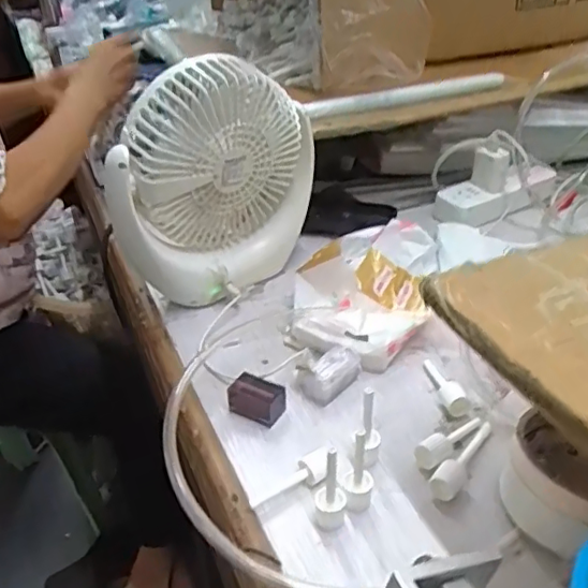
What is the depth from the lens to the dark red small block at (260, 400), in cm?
47.8
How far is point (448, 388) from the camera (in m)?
0.474
